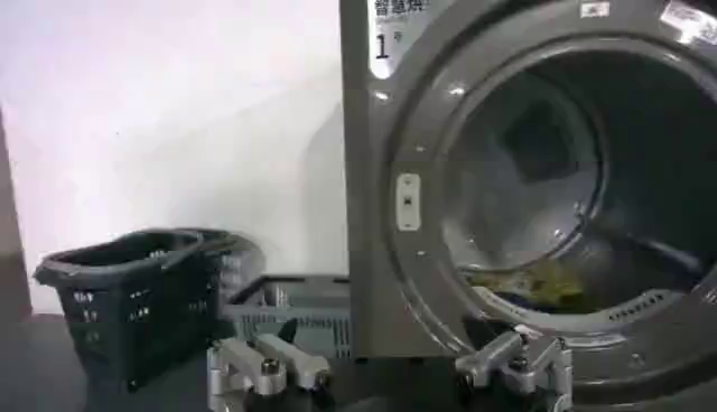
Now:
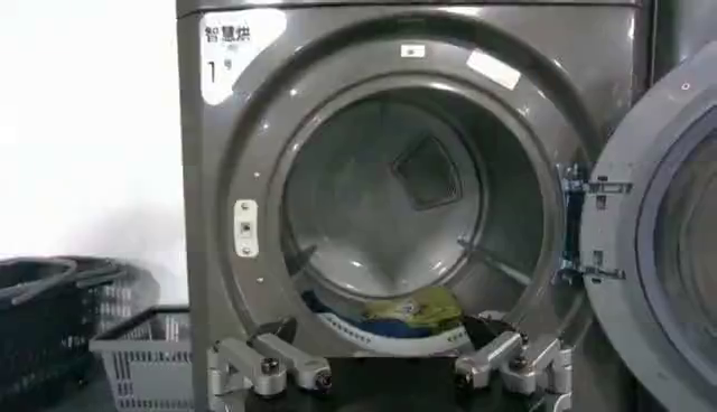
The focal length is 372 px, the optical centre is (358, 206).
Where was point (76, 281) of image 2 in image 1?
[205, 251]
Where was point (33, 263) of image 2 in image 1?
[161, 235]
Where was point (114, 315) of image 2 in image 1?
[228, 282]
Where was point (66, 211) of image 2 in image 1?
[181, 187]
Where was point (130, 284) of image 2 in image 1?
[240, 255]
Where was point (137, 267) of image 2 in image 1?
[244, 238]
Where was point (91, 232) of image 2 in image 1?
[203, 206]
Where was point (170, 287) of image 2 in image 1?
[274, 257]
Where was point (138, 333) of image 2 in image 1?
[255, 299]
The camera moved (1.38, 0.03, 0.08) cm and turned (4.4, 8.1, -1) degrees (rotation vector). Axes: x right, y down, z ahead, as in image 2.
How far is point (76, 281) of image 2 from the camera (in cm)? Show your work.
In image 1: (205, 251)
Lens distortion: small
With the camera's turn undone = (205, 251) rotated by (-4.4, -8.1, 1) degrees = (136, 281)
Parallax in x = 136 - 76 = 60 px
Pixels from centre = 136 - 358 = -222 px
Depth = (focal length * move right - pixels from centre * move ahead) / parallax = (372 * 1.38 - (-222) * 0.08) / 60 = (513.36 - (-17.76)) / 60 = 531.12 / 60 = 8.9 cm
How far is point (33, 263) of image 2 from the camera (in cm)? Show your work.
In image 1: (161, 235)
Lens distortion: small
With the camera's turn undone = (161, 235) rotated by (-4.4, -8.1, 1) degrees = (85, 264)
Parallax in x = 85 - 33 = 52 px
Pixels from centre = 85 - 358 = -273 px
Depth = (focal length * move right - pixels from centre * move ahead) / parallax = (372 * 1.38 - (-273) * 0.08) / 52 = (513.36 - (-21.84)) / 52 = 535.2 / 52 = 10.3 cm
